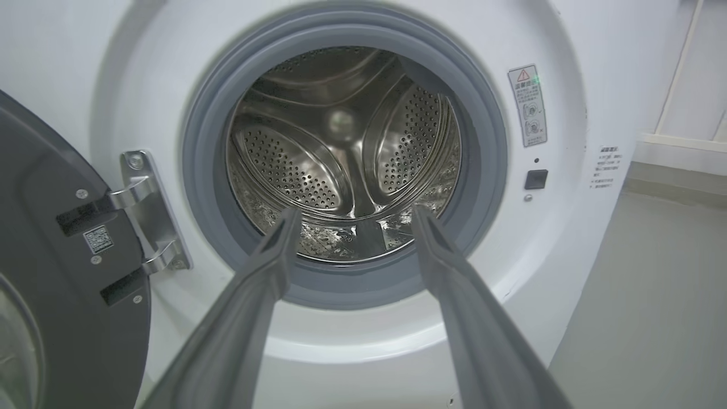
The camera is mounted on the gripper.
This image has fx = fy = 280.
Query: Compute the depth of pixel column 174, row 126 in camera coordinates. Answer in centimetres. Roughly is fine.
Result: 26 centimetres
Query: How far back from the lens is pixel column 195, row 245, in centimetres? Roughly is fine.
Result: 32 centimetres
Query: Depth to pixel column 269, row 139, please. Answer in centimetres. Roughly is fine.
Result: 66 centimetres
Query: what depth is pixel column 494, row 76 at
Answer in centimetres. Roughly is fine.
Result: 26 centimetres
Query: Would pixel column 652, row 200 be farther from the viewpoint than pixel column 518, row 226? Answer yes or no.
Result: yes
